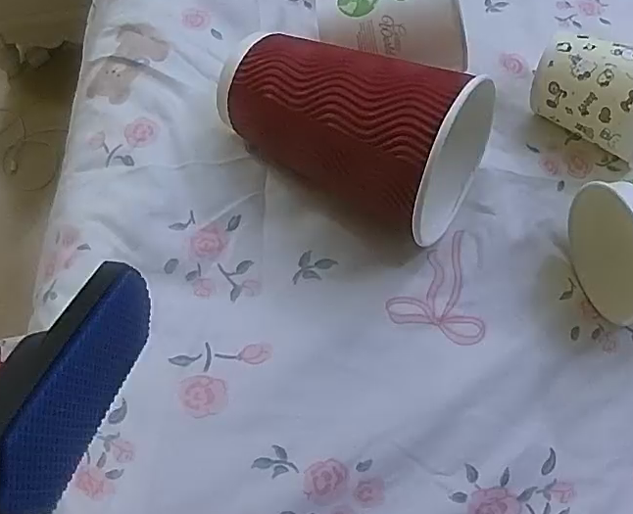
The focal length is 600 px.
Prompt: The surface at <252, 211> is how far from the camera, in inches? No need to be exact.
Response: It's roughly 12 inches from the lens.

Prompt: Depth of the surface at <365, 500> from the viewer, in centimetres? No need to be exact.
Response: The camera is 24 centimetres from the surface at <365, 500>.

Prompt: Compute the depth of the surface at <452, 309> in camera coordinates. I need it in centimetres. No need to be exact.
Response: Approximately 28 centimetres.

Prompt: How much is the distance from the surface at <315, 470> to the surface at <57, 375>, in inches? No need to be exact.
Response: About 7 inches.

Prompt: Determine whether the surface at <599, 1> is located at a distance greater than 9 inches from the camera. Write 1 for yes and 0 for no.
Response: 1

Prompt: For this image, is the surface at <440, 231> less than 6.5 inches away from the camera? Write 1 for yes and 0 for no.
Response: 0

